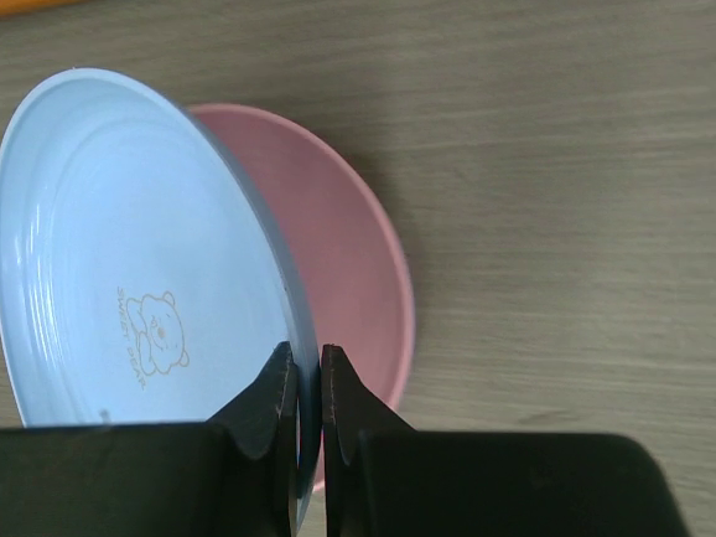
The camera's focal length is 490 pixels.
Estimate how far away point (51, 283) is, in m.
0.221
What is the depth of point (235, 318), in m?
0.164
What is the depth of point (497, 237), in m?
0.238
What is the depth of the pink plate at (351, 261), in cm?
24.0
